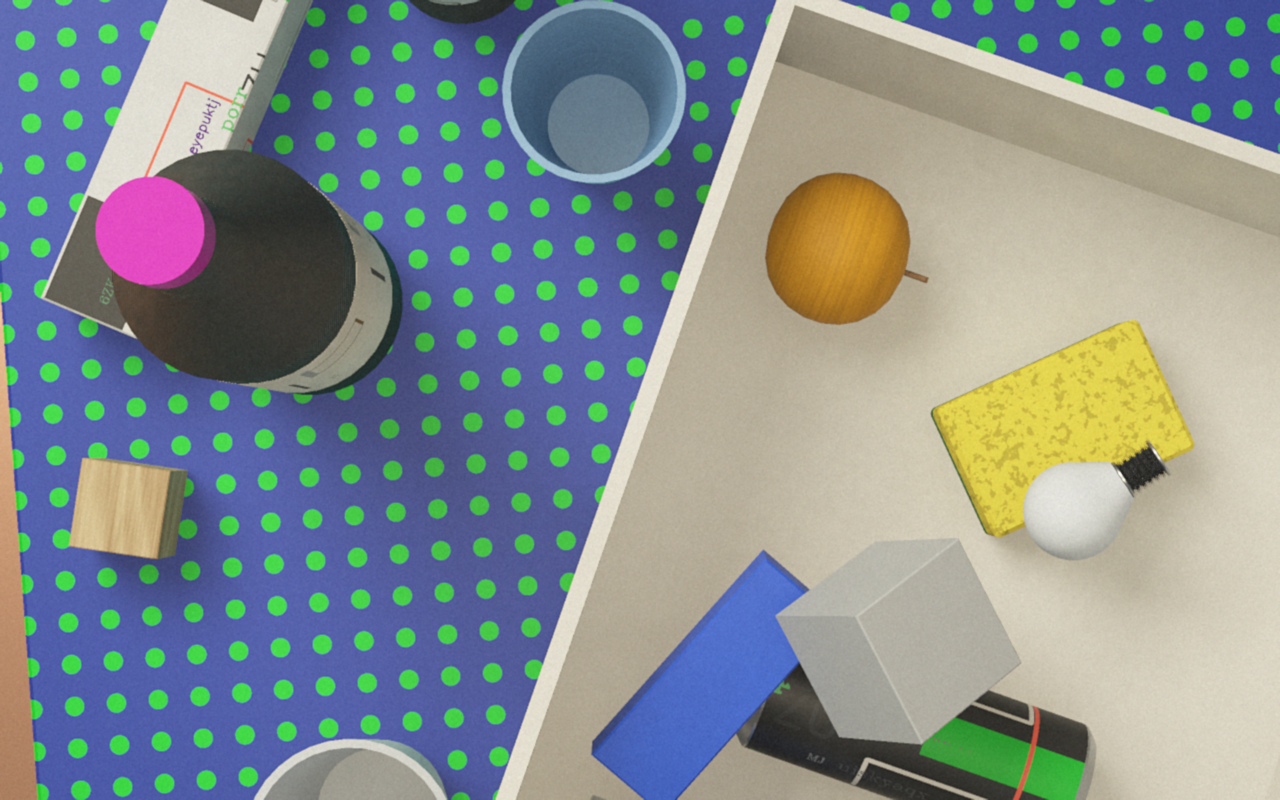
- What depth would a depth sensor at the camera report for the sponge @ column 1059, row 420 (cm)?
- Somewhere near 89 cm.
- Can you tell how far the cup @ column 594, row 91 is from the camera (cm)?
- Approximately 92 cm.
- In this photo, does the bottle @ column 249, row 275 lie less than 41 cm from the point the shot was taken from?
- no
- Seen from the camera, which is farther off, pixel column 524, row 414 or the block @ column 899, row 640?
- I'd go with pixel column 524, row 414.
